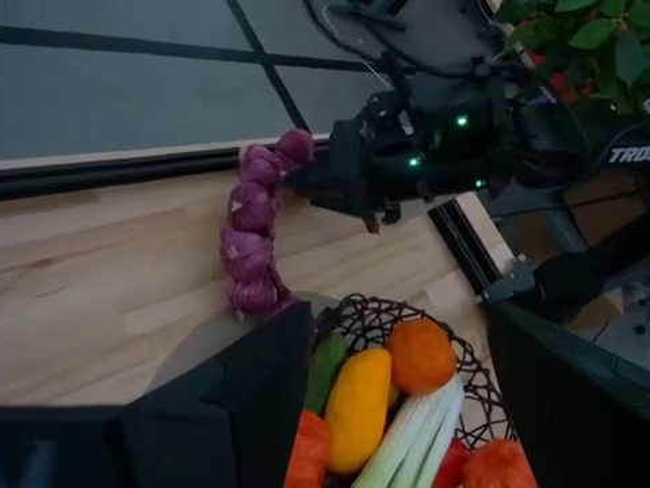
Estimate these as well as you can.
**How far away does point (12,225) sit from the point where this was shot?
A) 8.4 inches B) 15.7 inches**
B

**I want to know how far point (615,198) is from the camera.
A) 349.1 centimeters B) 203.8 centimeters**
B

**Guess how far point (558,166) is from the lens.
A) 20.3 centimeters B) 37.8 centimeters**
B

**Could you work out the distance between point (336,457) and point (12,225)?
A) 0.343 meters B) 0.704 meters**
A

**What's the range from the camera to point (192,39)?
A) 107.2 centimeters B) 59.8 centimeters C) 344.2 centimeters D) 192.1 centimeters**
D

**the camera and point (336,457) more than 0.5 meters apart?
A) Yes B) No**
B

